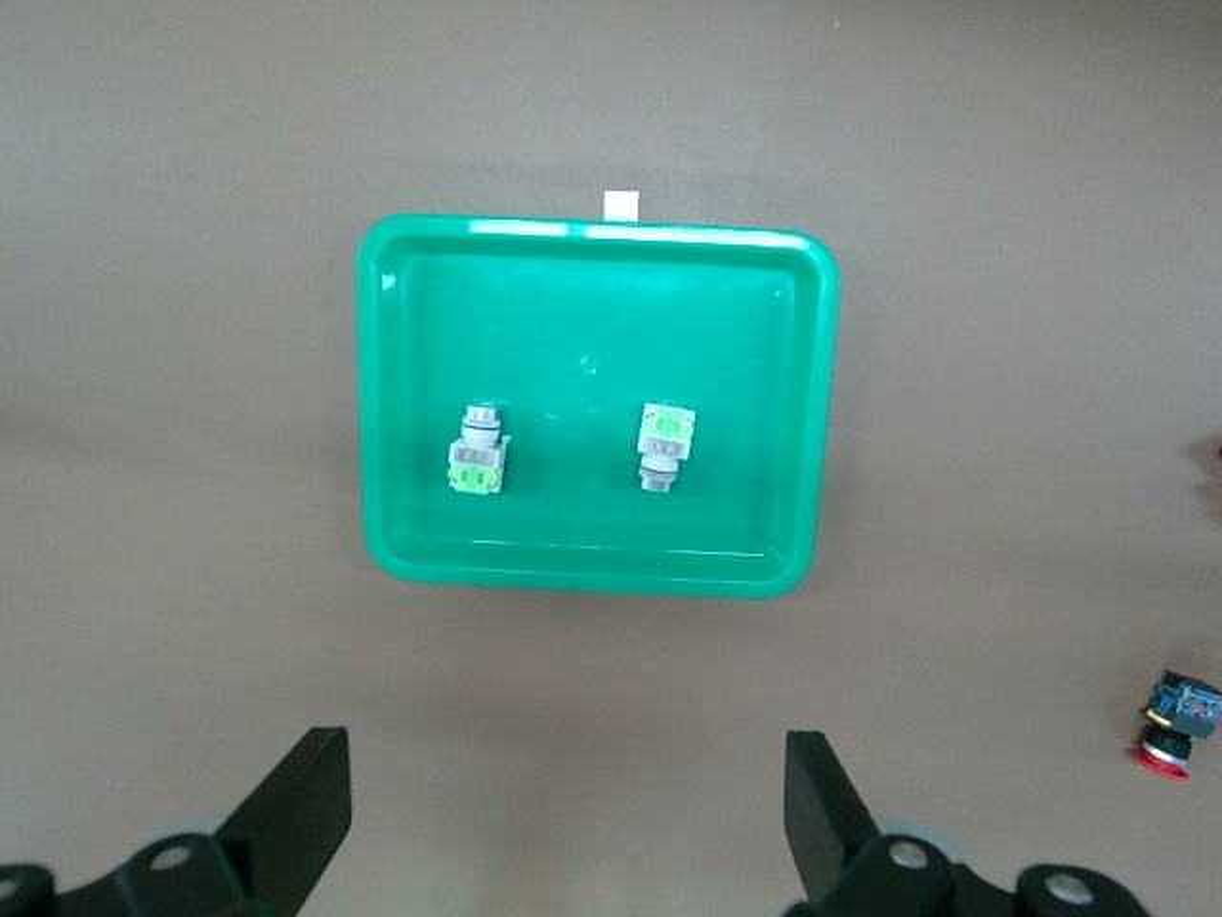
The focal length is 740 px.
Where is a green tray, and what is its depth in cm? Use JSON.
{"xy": [562, 323], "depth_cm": 54.3}
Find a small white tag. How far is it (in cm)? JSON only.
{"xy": [621, 205], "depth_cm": 52.4}
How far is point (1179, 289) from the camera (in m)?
0.529
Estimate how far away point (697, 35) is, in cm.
50.0
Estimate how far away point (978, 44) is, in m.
0.497
